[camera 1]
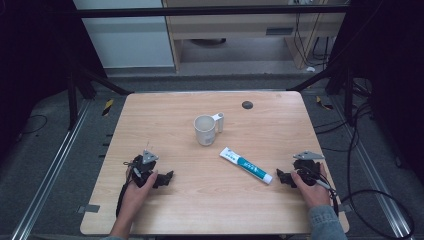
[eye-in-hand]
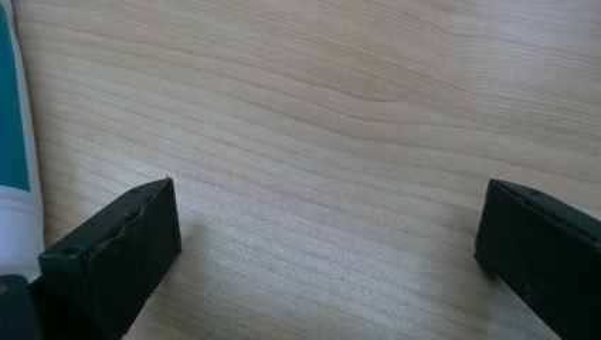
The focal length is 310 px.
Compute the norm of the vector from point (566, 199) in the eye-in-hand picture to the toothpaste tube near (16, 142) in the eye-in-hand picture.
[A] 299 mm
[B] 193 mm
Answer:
B
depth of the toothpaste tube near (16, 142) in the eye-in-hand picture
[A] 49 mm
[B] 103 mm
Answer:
B
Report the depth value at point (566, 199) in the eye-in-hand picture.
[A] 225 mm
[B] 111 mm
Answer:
B
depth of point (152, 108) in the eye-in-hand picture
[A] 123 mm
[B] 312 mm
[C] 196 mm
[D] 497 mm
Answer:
A
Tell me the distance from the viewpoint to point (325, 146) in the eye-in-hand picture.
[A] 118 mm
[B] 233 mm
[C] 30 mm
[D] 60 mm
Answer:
A
